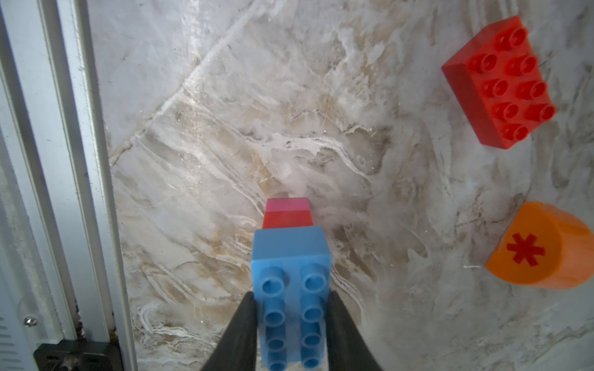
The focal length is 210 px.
From this vantage point, how far off is the red square at (287, 220)?
132 millimeters
From this vantage point, how far off is the long light-blue brick at (291, 257)?
83 millimeters
From this vantage point, how far off is the surface at (84, 328)?
200 millimeters
From this vantage point, how far off is the surface at (405, 130)?
146 millimeters
From this vantage point, how far off is the surface at (477, 198)?
168 millimeters
